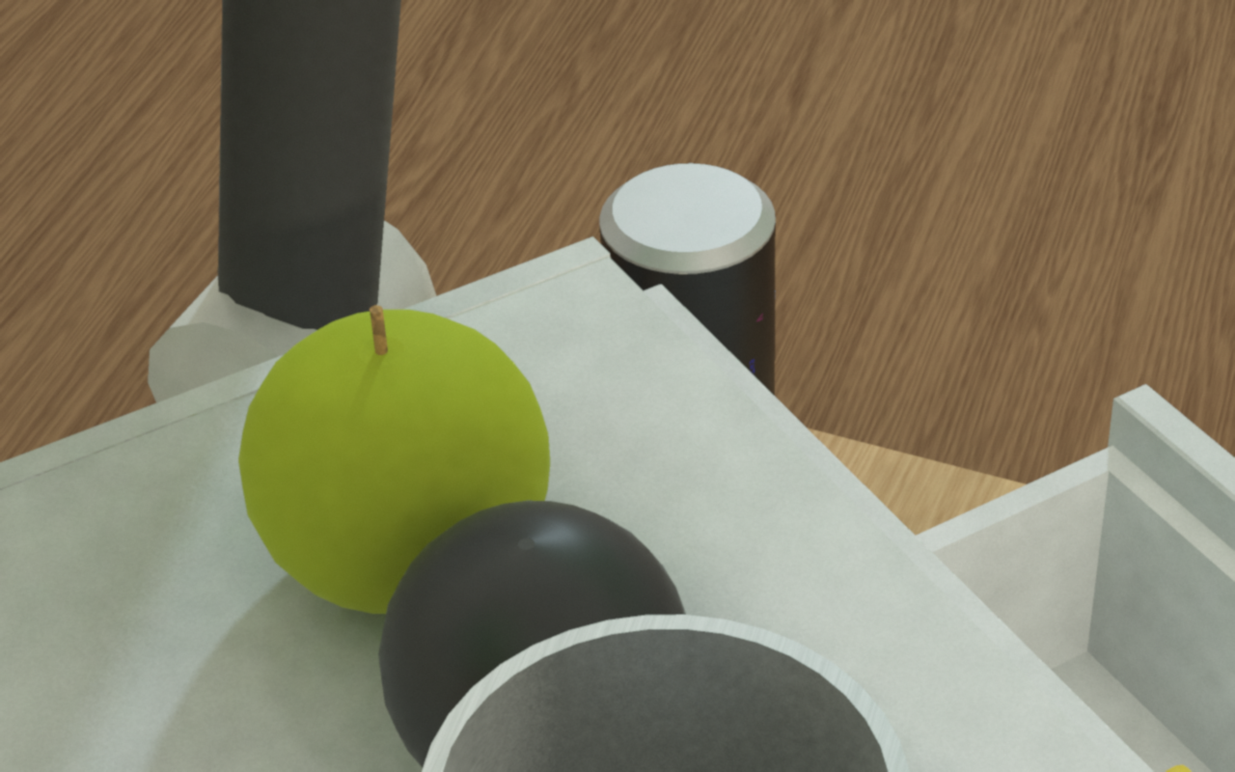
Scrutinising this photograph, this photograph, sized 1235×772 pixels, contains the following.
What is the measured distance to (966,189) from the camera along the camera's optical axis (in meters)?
2.060

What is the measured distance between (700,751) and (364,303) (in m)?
0.323

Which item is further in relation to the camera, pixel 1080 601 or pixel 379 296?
pixel 1080 601

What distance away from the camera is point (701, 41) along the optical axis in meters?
2.248

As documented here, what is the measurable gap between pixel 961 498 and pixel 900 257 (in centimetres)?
116.4

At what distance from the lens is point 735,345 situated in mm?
756

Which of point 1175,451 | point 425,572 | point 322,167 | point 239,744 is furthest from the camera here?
point 1175,451

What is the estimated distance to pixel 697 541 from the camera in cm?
51.5

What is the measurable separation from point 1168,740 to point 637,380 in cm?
26.9

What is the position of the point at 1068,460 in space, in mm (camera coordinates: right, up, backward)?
(326, -54, -1802)

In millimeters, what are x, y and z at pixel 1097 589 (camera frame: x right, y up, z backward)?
(145, -61, -754)

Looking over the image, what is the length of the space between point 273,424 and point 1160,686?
36.0cm

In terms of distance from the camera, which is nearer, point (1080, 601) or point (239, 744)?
point (239, 744)

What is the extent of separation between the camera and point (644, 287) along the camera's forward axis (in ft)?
2.431

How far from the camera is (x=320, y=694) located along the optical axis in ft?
1.596

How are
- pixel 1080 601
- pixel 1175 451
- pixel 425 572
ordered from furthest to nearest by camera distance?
pixel 1080 601, pixel 1175 451, pixel 425 572

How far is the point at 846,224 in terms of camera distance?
6.660ft

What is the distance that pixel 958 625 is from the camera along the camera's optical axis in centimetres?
49.4

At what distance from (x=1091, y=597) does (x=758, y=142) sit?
1394 millimetres

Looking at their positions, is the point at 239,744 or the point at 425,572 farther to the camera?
the point at 239,744

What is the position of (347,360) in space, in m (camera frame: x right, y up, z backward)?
(-0.051, 0.005, -0.476)

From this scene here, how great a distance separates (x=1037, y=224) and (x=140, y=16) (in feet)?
2.836

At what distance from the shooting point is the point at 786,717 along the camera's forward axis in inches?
14.94
